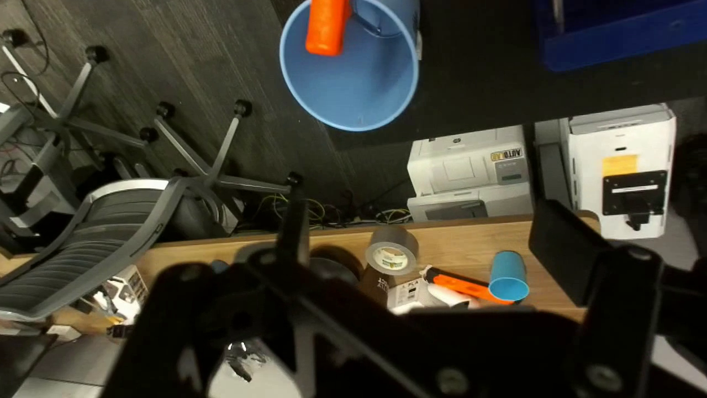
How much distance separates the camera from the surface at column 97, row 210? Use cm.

Relative to the camera, the surface at column 97, row 210 sits at a depth of 133.6cm.

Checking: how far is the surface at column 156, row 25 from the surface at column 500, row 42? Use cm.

The 3D distance between the surface at column 156, row 25 and the surface at column 500, row 42 comes to 144.5cm.

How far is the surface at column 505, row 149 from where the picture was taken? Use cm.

In camera coordinates, the surface at column 505, row 149 has a depth of 125.7cm.

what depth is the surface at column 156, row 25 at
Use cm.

From the viewpoint of this photo, the surface at column 156, row 25 is 143.2cm away.

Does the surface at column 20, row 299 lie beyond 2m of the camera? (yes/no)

no

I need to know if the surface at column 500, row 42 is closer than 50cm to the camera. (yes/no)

yes

